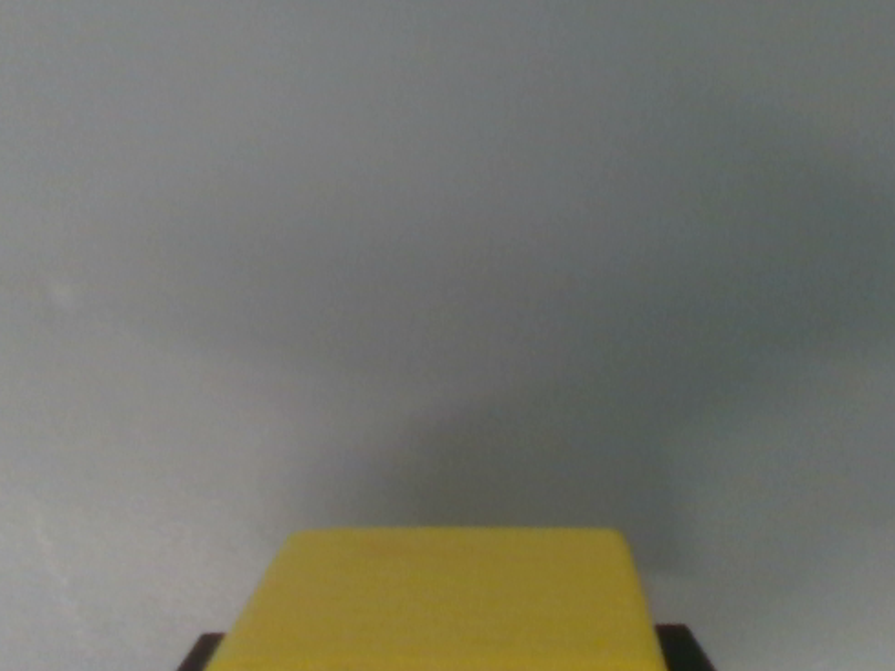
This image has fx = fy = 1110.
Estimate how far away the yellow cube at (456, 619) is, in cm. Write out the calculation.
True size: about 4.3 cm
Endpoints: (240, 619), (651, 619)
Size in pixels = 651 - 240 = 411 px
Distance from the camera = focal length * true size / size in pixels = 1110 * 4.3 / 411 = 11.6 cm
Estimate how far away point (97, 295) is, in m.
0.161
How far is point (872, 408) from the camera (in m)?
0.153
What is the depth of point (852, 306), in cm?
15.1
